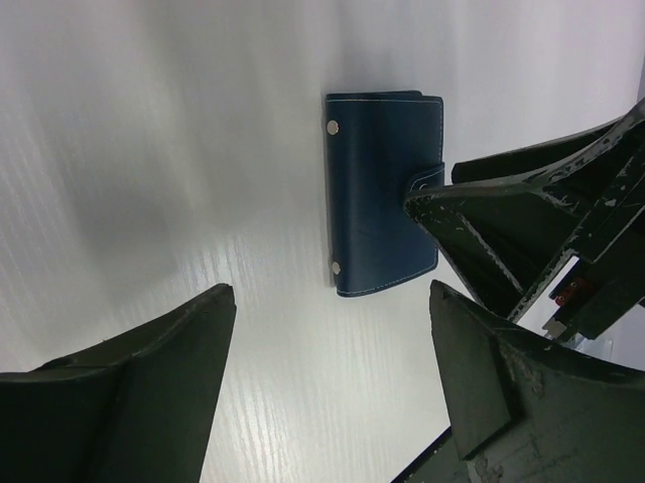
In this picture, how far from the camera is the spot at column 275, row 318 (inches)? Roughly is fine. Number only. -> 8
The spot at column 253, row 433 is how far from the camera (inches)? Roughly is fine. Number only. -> 8
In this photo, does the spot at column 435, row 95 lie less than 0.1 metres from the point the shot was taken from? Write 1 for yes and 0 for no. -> 0
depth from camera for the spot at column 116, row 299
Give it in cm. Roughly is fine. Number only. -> 15
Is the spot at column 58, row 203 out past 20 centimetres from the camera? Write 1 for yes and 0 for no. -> 0
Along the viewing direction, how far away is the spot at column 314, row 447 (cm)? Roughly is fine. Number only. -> 24
